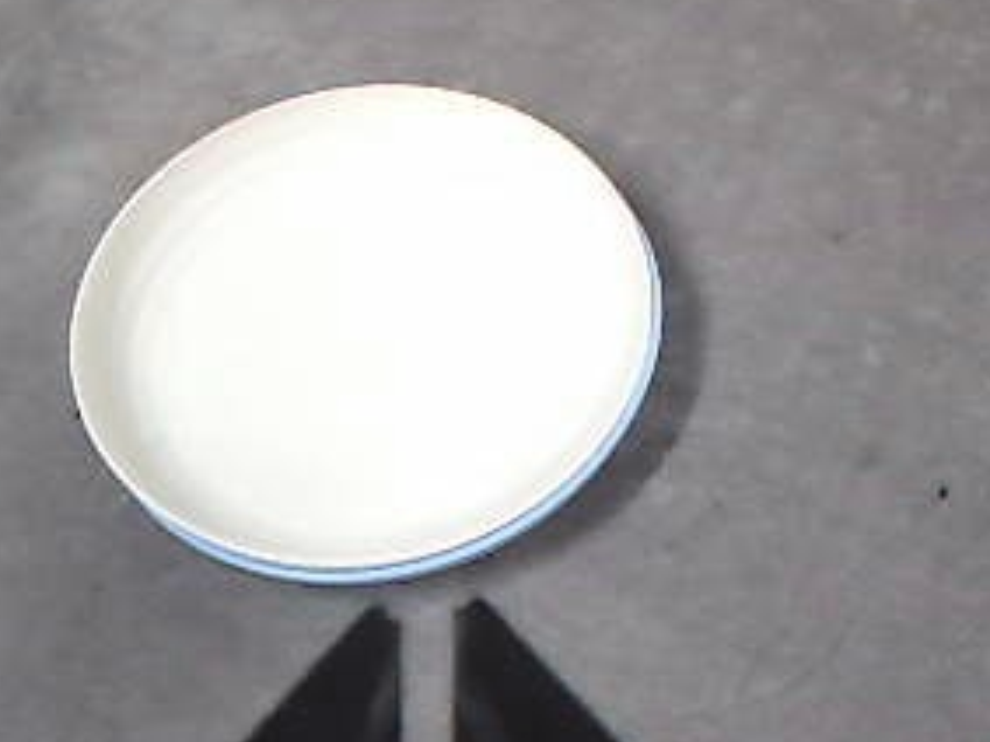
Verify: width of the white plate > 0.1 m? yep
